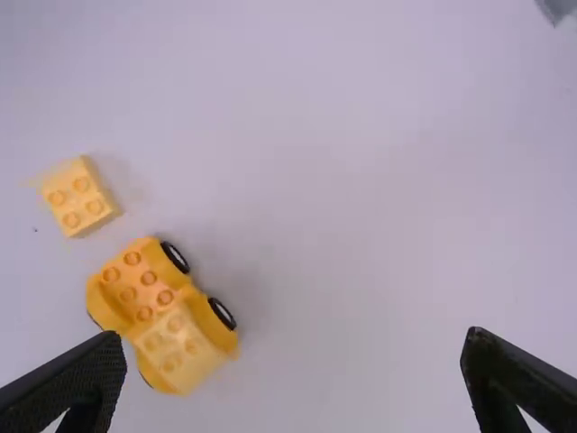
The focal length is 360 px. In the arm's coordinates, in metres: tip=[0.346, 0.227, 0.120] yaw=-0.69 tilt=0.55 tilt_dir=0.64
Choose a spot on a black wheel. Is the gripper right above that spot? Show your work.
Black wheel: pixel (177, 259)
Going straight down, the gripper lands at: (261, 287)
Offset right in the image ≈ -0.055 m
Offset up in the image ≈ 0.021 m
Image right, in the arm's axes = (cos(yaw), sin(yaw)) = (cos(-0.69), sin(-0.69)) = (0.771, -0.637)
Image up, in the arm's axes = (-sin(yaw), cos(yaw)) = (0.637, 0.771)
Move = offset right * image right + offset up * image up = -0.055 * (0.771, -0.637) + 0.021 * (0.637, 0.771) = (-0.029, 0.051) m
New position = tip + move = (0.346, 0.227) + (-0.029, 0.051) = (0.317, 0.278) m
Distance to move = sqrt((-0.029)^2 + 0.051^2) = 0.059 m
Lined up (within 0.02 m)? 0.059 >= 0.02, so no
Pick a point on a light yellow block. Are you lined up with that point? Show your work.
Light yellow block: pixel (81, 203)
Going straight down, the gripper lands at: (261, 287)
Offset right in the image ≈ -0.112 m
Offset up in the image ≈ 0.055 m
Image right, in the arm's axes = (cos(yaw), sin(yaw)) = (cos(-0.69), sin(-0.69)) = (0.771, -0.637)
Image up, in the arm's axes = (-sin(yaw), cos(yaw)) = (0.637, 0.771)
Move = offset right * image right + offset up * image up = -0.112 * (0.771, -0.637) + 0.055 * (0.637, 0.771) = (-0.051, 0.114) m
New position = tip + move = (0.346, 0.227) + (-0.051, 0.114) = (0.295, 0.341) m
Distance to move = sqrt((-0.051)^2 + 0.114^2) = 0.125 m
Lined up (within 0.02 m)? 0.125 >= 0.02, so no
